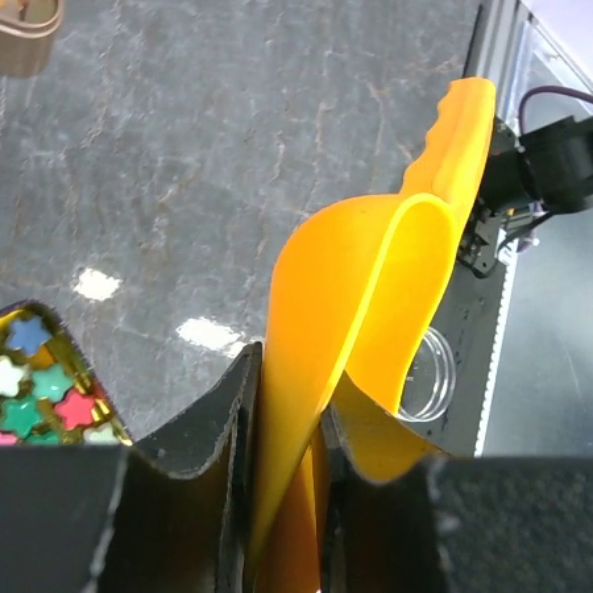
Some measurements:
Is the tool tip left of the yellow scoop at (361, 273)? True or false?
True
